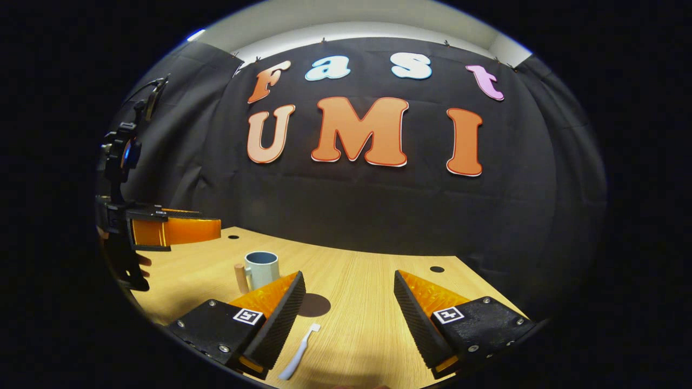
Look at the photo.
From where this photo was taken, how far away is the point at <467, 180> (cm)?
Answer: The point at <467, 180> sits about 49 cm away.
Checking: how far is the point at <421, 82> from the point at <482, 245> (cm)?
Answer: They're about 76 cm apart.
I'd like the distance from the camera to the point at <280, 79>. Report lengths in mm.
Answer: 640 mm or so.
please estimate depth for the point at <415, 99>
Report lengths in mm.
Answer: I'd say 499 mm.
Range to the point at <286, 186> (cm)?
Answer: 69 cm.
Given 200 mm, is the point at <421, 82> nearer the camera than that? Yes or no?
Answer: no
